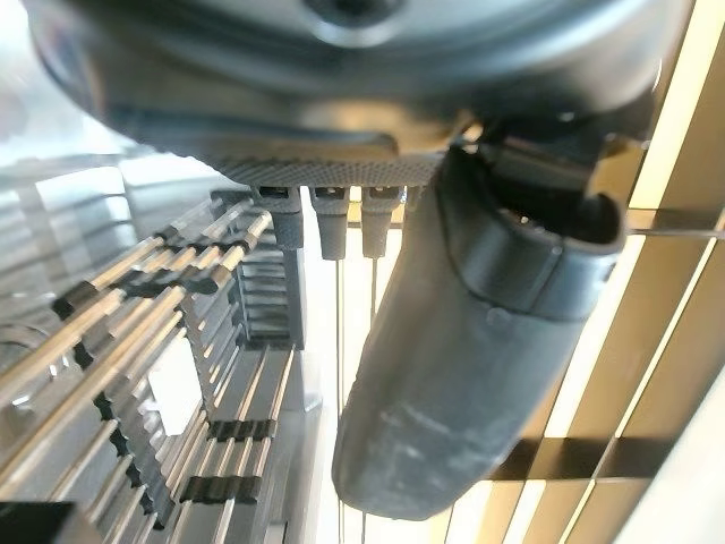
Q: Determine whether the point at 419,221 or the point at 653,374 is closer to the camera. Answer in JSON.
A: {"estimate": "point at 419,221"}
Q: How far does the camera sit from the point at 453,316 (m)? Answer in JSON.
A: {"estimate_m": 0.057}
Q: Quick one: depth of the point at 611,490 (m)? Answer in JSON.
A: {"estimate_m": 1.019}
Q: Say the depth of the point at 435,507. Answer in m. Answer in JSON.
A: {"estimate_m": 0.075}
